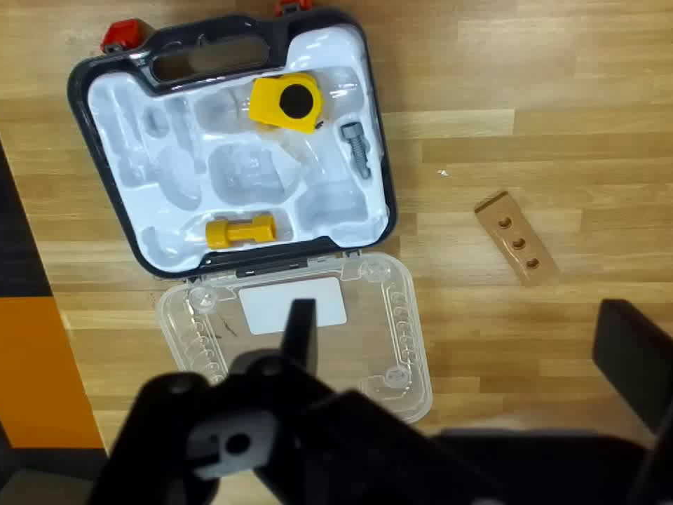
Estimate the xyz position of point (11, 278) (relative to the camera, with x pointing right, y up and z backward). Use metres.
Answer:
(-0.851, -0.068, -1.399)

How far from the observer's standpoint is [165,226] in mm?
520

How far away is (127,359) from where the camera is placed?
2.150 ft

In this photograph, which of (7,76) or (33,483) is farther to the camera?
(33,483)

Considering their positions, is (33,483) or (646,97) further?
(33,483)

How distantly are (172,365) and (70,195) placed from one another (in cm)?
23.4

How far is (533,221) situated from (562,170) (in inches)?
2.39

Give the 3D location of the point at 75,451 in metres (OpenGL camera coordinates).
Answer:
(-0.816, -0.624, -1.655)

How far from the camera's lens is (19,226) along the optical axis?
1336 millimetres

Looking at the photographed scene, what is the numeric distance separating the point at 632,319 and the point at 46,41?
552 millimetres

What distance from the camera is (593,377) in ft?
2.04

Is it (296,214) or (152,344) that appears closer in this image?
(296,214)

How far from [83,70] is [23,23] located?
0.09 m

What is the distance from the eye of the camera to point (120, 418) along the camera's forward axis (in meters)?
0.70

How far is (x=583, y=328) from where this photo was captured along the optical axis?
594 millimetres

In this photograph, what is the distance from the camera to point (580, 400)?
640mm

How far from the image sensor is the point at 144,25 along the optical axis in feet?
1.59

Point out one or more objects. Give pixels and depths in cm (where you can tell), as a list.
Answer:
- wood-grain table (615, 162): 51.5 cm
- bulkier yellow block (275, 102): 46.8 cm
- box (249, 172): 52.1 cm
- clear lid (369, 351)
